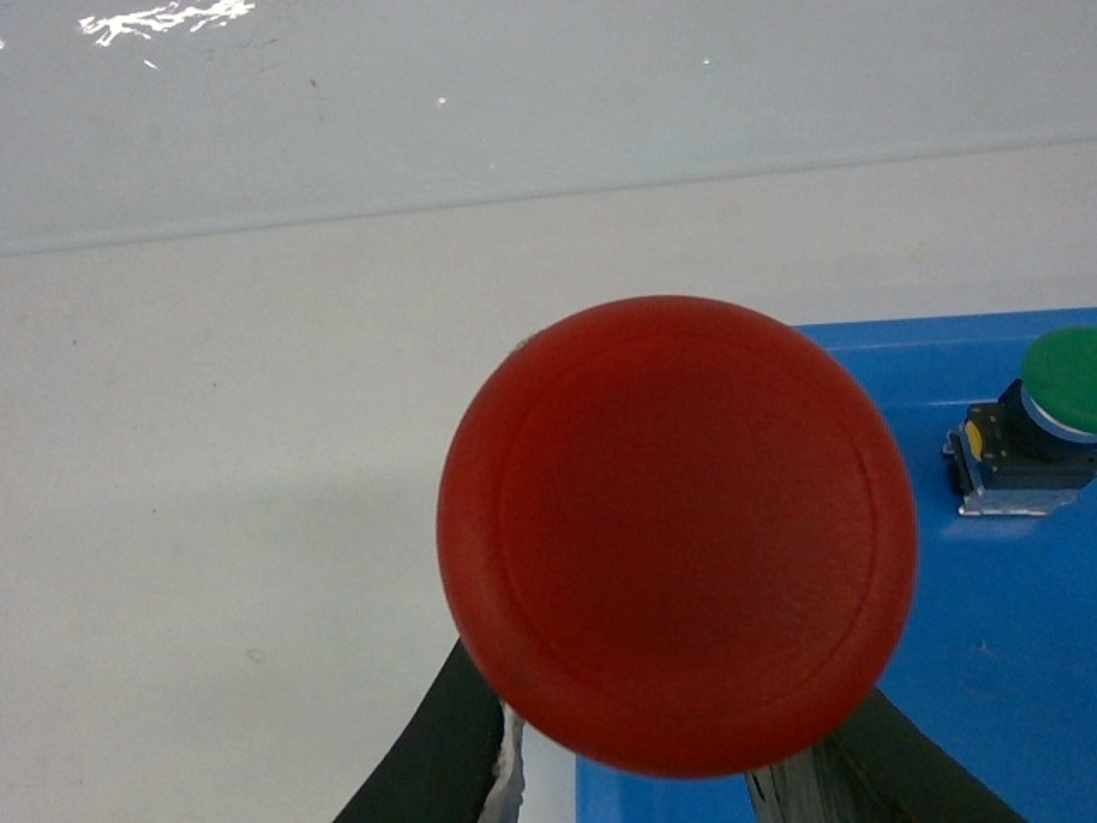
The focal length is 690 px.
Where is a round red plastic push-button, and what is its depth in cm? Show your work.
Position in the image: (679, 544)
Opposite edges: (437, 536), (914, 536)
Size in the image = 914 - 437 = 477 px
Real size ≈ 4.3 cm
Depth = focal length * real size / size in the image = 690 * 4.3 / 477 = 6.2 cm
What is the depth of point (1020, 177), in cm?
35.3
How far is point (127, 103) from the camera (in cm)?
37.7
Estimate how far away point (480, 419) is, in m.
0.07
